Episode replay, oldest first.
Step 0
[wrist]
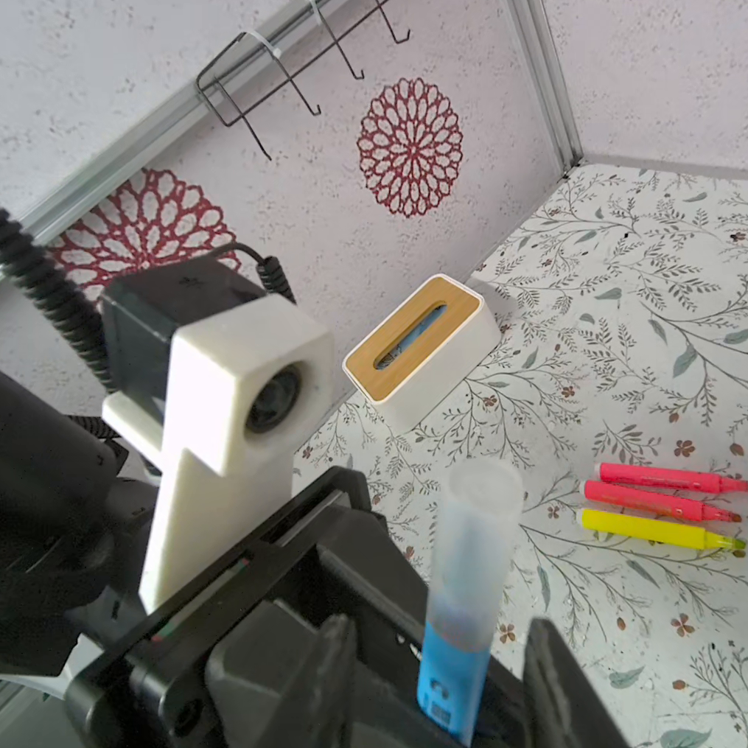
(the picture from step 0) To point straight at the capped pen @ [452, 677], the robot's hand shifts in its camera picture down.
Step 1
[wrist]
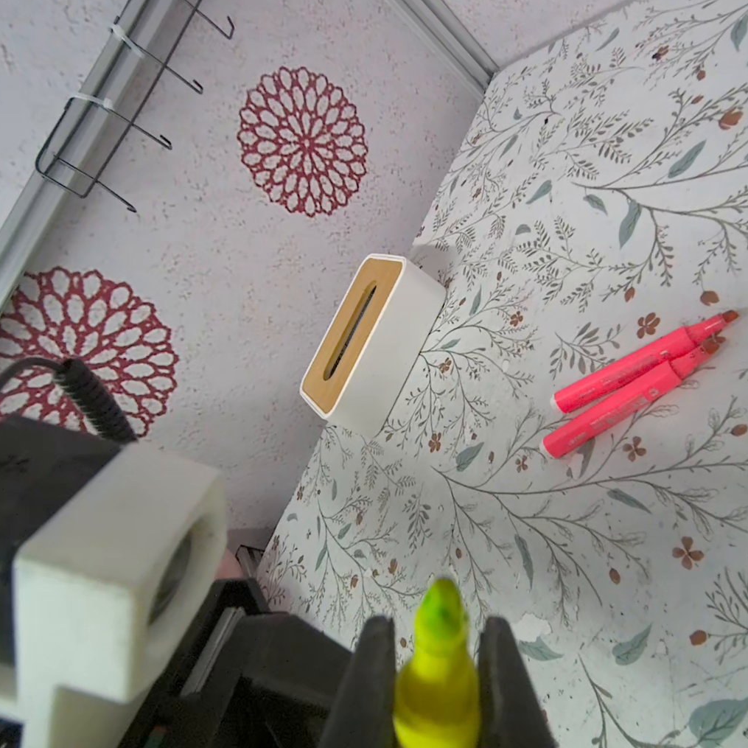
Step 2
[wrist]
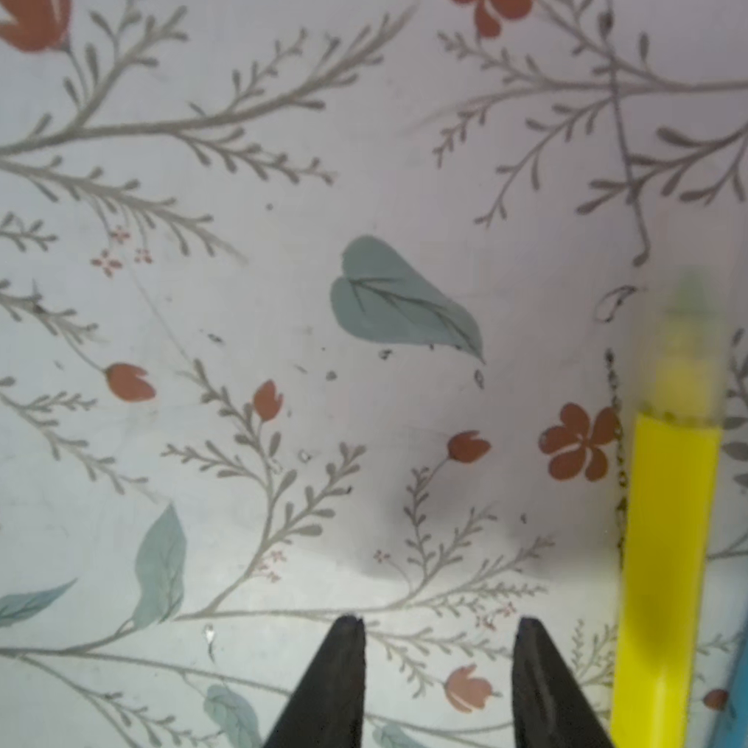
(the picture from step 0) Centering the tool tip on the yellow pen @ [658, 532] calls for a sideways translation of 7 in right.
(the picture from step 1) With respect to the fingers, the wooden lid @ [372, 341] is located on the left.
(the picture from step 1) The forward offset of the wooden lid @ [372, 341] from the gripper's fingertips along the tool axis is 16 in.
